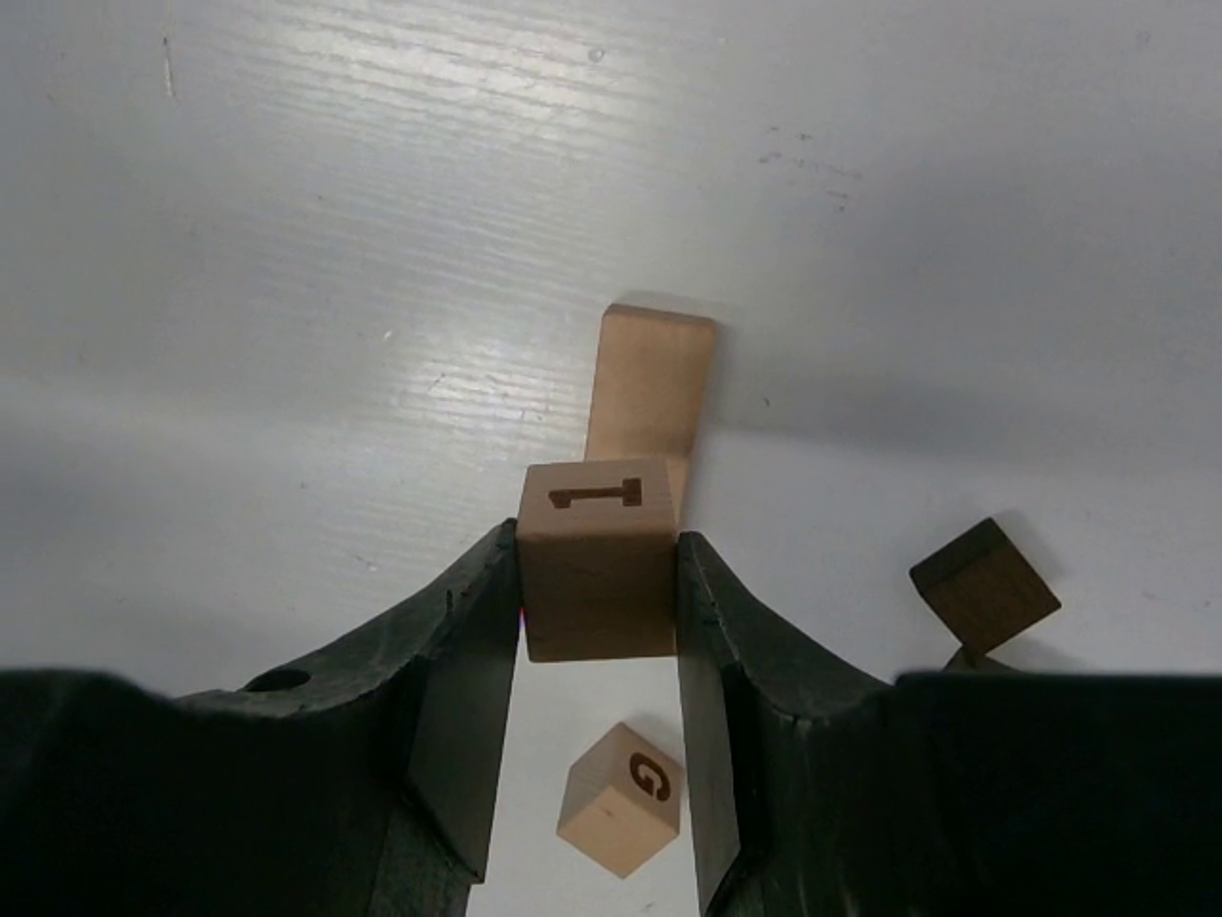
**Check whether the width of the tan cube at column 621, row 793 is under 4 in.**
Yes.

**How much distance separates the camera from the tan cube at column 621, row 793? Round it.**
24 cm.

